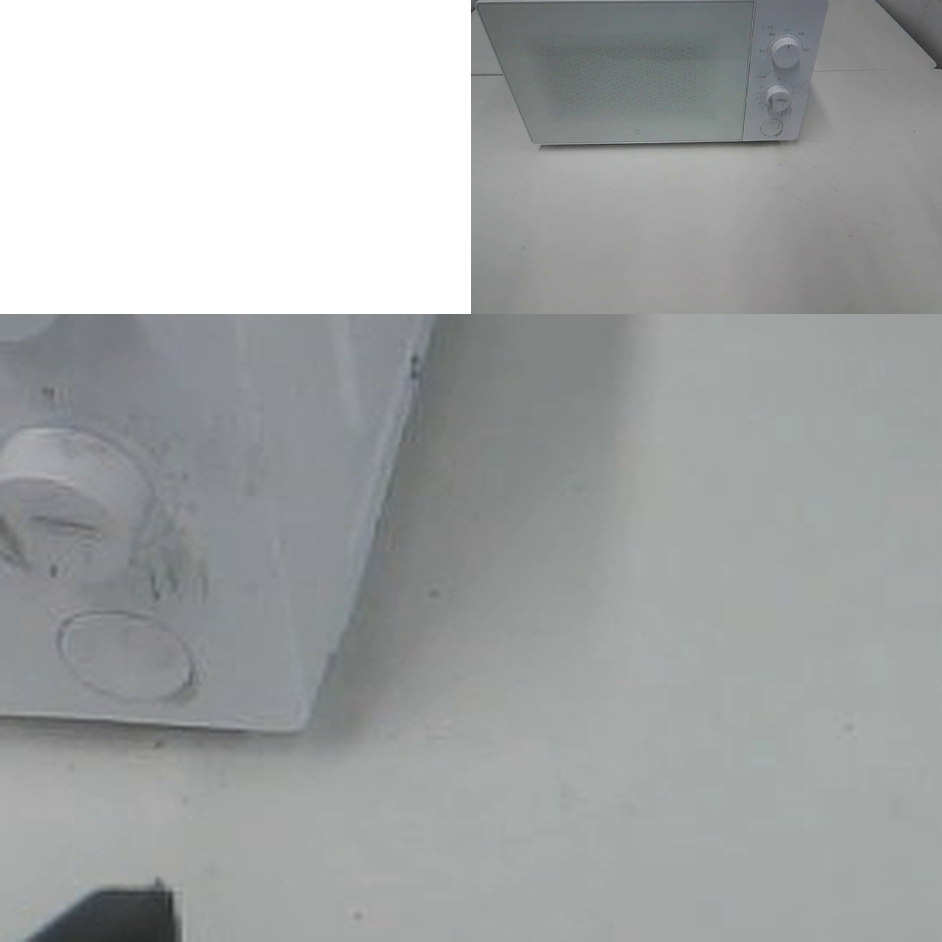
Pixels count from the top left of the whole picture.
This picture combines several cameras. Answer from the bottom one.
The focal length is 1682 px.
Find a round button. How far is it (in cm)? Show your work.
Position in the image: (123, 656)
Edges: (57, 634), (188, 678)
Apparent span = sqrt((188 - 57)^2 + (678 - 634)^2) = 138 px
Real span: about 3.6 cm
Distance = focal length * real span / apparent span = 1682 * 3.6 / 138 = 43.9 cm
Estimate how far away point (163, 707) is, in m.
0.471
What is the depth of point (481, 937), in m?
0.449
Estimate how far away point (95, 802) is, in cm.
47.9
